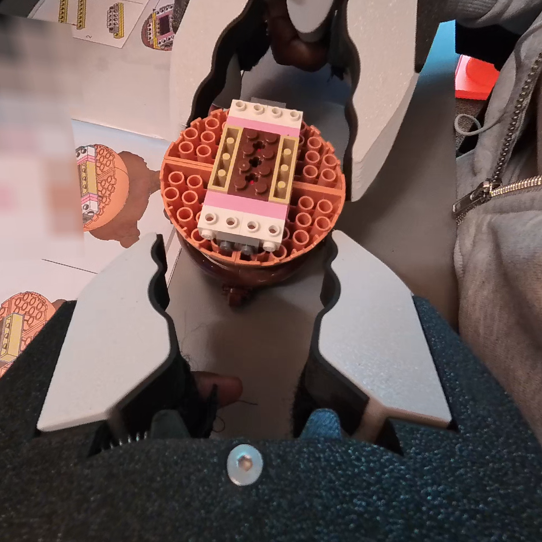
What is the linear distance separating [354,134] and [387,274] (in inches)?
2.72

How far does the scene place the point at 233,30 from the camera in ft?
0.424

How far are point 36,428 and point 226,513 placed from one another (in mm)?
41

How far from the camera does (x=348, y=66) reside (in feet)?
0.460

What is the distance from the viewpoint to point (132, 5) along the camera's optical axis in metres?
0.230

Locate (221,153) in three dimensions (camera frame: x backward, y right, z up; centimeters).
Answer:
(-12.0, -2.1, 4.8)

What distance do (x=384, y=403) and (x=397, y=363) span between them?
1.1 centimetres

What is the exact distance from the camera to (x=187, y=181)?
0.125 m

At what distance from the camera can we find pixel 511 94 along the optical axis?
18.4 centimetres

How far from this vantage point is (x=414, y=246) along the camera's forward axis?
194mm

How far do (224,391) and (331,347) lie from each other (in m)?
0.092

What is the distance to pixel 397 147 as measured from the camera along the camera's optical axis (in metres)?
0.217

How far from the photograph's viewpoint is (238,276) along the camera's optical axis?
5.44 inches

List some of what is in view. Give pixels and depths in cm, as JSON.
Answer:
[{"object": "round orange studded lego build", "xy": [253, 183], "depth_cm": 12.1}]

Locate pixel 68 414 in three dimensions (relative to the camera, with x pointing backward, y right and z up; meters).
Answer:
(-0.060, -0.041, -0.029)
